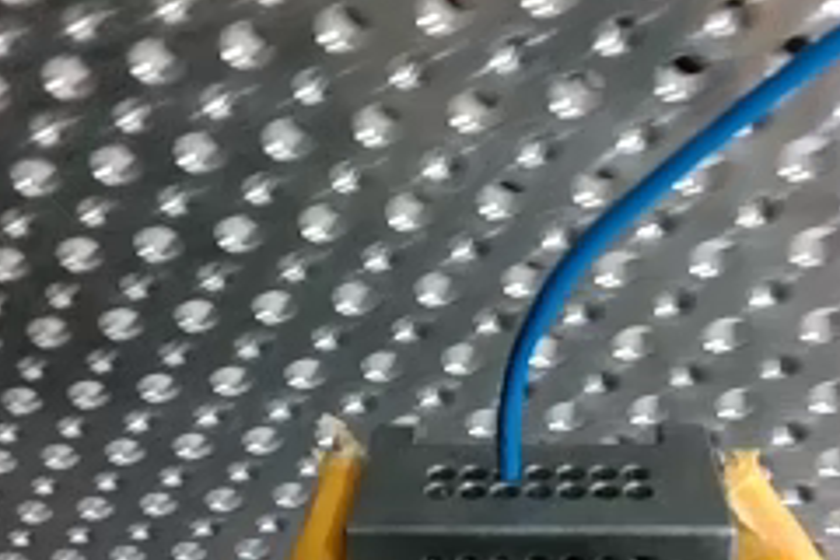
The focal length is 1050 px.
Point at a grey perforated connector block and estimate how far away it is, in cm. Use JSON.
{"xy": [610, 530], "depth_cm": 10.8}
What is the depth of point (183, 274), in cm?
23.9
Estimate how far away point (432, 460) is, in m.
0.120
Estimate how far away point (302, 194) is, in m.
0.221
